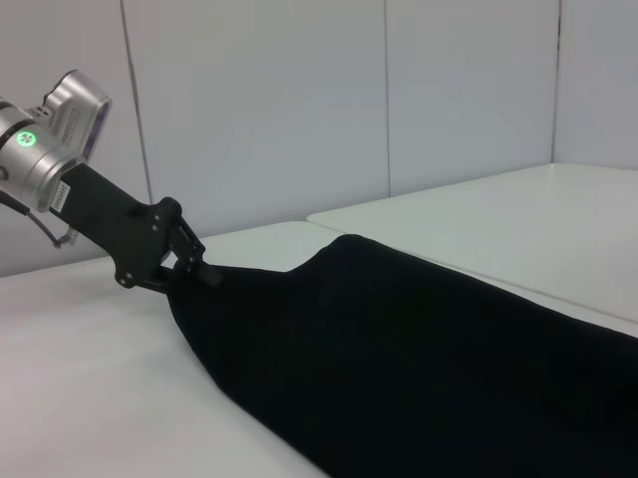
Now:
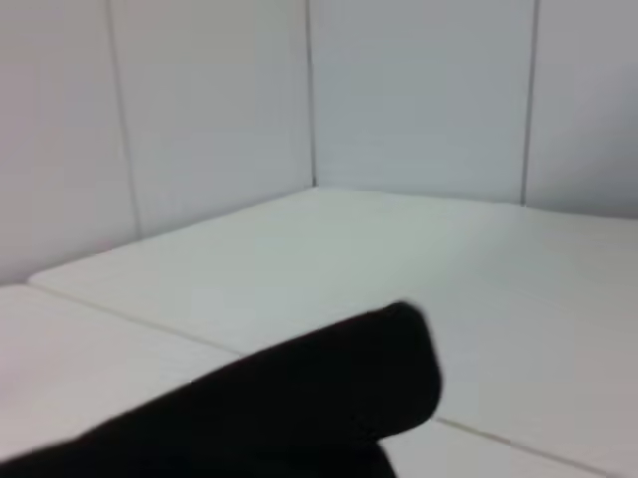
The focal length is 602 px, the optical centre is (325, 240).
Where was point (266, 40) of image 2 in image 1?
[511, 18]
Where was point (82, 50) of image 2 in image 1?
[356, 30]
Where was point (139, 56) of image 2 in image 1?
[399, 34]
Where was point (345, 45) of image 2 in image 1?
[591, 21]
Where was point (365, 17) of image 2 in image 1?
out of view
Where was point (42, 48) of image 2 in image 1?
[327, 28]
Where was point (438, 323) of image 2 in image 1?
out of view
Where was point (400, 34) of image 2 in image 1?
out of view
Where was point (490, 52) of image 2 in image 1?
out of view
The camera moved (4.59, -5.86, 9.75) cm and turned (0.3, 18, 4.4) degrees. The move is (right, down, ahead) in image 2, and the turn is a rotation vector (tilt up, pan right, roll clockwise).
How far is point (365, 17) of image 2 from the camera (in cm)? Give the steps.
Same point in image 1: out of view, so can't triangulate
Depth ≈ 99.5 cm
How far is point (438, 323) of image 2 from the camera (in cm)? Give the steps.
Same point in image 1: out of view, so can't triangulate
Depth ≈ 54.0 cm
